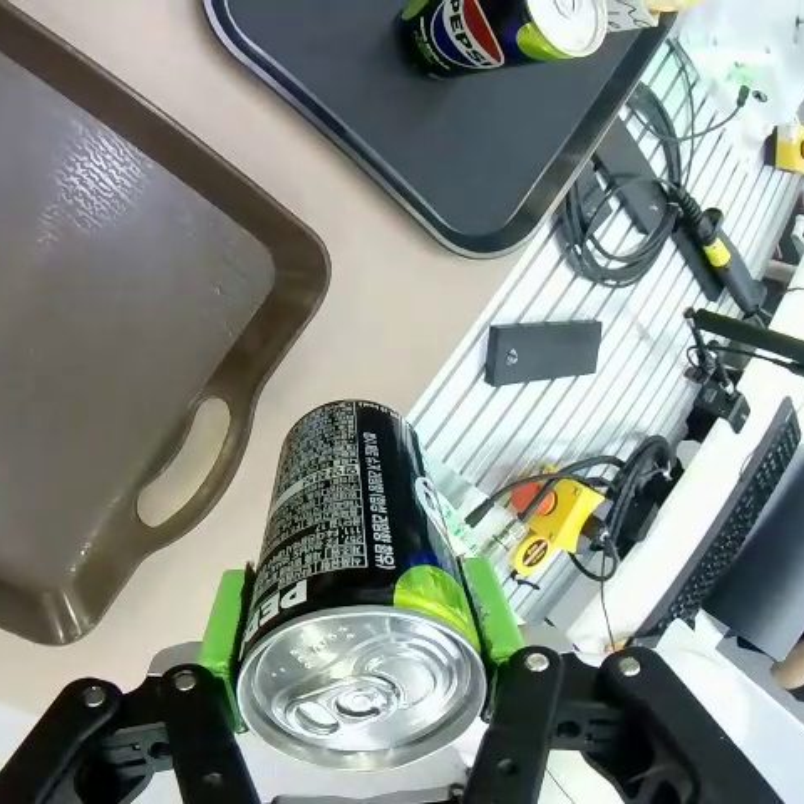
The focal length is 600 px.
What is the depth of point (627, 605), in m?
0.854
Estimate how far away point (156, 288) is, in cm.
30.0
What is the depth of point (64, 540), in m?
0.329
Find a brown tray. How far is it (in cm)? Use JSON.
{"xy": [25, 302], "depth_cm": 27.2}
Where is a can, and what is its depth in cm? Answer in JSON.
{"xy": [360, 677], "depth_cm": 11.4}
